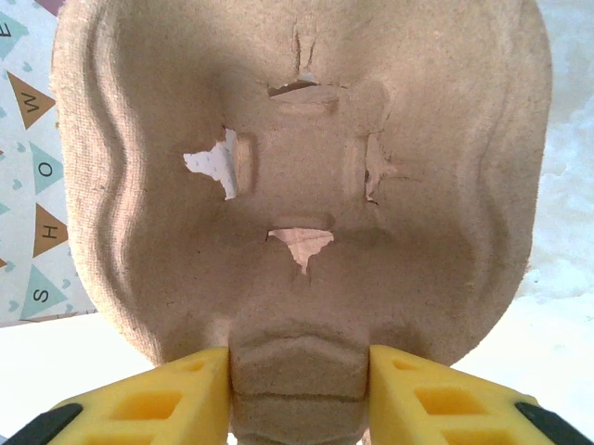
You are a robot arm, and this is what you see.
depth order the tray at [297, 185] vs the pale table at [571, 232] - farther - The pale table.
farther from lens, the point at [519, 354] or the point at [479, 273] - The point at [519, 354].
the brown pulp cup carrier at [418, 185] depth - 3.9 inches.
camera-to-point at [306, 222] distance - 4.8 inches.
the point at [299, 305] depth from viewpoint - 3.6 inches.
